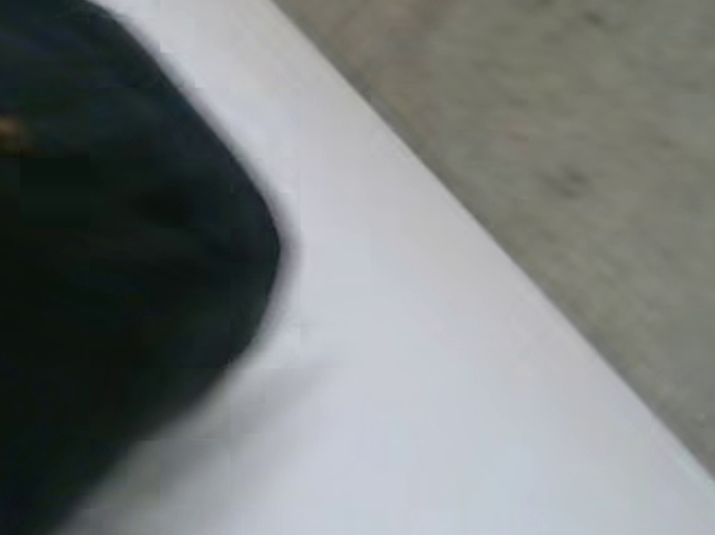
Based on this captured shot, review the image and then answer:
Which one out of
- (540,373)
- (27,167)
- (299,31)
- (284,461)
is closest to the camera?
(27,167)

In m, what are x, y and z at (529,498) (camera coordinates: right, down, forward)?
(0.078, 0.106, 0.428)

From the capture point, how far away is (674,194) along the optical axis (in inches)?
25.64

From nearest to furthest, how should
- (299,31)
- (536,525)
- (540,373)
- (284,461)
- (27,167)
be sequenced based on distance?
(27,167) → (284,461) → (536,525) → (540,373) → (299,31)

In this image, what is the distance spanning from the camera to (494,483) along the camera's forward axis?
1.354 ft

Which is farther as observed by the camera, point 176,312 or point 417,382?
point 417,382

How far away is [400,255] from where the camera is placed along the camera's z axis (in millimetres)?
524

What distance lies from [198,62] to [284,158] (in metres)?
0.081

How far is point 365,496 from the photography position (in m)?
0.333

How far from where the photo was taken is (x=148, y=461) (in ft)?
0.860

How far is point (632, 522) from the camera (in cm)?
49.8

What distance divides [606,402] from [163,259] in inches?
17.95

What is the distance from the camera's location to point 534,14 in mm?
663

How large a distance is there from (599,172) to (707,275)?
10.1 cm

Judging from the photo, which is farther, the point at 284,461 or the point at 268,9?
the point at 268,9

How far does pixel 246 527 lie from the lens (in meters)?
0.277

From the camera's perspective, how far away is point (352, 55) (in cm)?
72.3

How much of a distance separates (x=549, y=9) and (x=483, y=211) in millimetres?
161

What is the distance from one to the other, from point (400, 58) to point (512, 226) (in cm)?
16.2

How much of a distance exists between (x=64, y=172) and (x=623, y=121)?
0.528 meters

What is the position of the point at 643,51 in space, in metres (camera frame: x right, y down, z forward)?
(0.202, -0.155, 0.641)

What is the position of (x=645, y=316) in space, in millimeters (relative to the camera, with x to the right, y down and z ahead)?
(207, 34, 673)

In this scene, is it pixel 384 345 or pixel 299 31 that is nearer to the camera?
pixel 384 345
